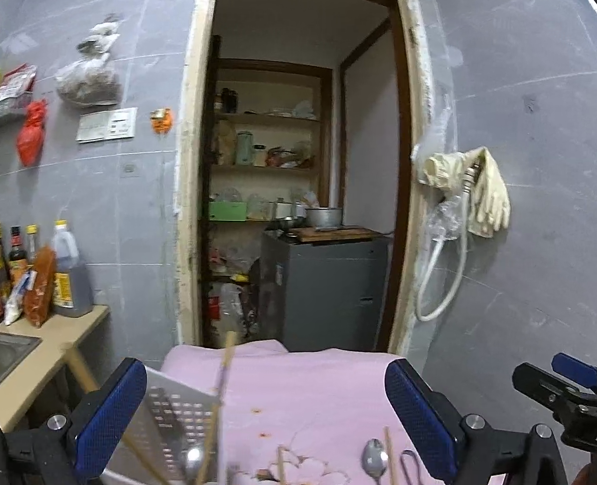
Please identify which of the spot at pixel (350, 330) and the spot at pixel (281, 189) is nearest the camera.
the spot at pixel (350, 330)
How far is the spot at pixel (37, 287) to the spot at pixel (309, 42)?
about 7 ft
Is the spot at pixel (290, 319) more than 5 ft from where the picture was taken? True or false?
false
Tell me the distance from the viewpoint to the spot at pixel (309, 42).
about 6 ft
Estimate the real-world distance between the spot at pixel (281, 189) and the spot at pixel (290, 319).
about 4 ft
